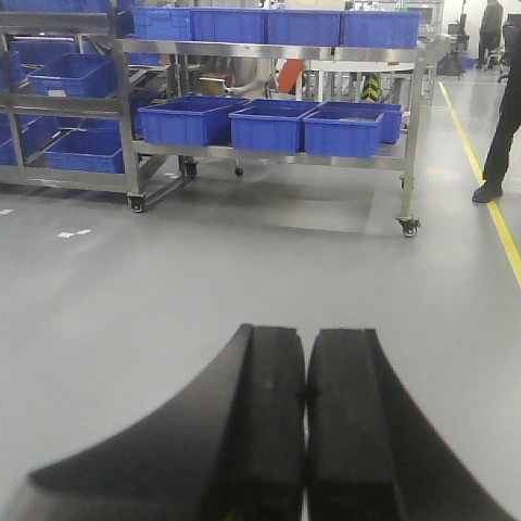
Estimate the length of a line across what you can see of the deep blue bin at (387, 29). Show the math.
Real size ≈ 32.5 cm
Endpoints: (342, 29), (418, 29)
Size in the image = 418 - 342 = 76 px
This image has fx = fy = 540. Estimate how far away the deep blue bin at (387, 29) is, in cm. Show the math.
Distance = focal length × real size / size in the image = 540 × 32.5 / 76 = 230.9 cm
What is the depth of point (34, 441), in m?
1.36
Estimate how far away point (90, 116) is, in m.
2.75
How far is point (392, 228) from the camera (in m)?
2.72
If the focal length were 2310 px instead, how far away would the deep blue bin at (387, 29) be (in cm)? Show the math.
Distance = focal length × real size / size in the image = 2310 × 32.5 / 76 = 987.8 cm
